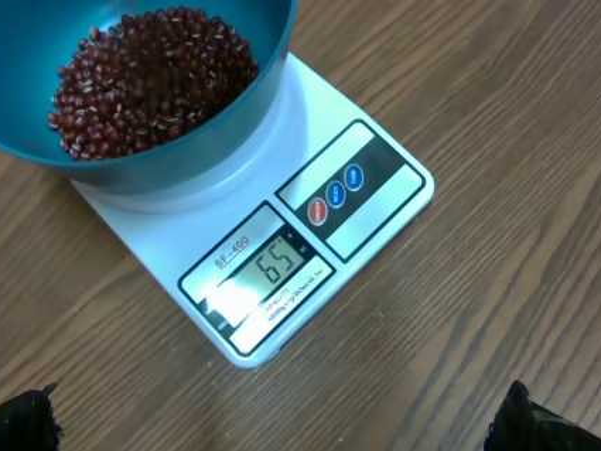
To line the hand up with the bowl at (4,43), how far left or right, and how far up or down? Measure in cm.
Left 14.5 cm, then up 6.7 cm.
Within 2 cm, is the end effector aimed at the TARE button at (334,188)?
No.
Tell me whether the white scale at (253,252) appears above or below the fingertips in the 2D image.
Above.
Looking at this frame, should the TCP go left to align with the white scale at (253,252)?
Yes.
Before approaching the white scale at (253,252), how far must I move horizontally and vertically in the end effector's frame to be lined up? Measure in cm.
Left 1.5 cm, then down 3.7 cm.
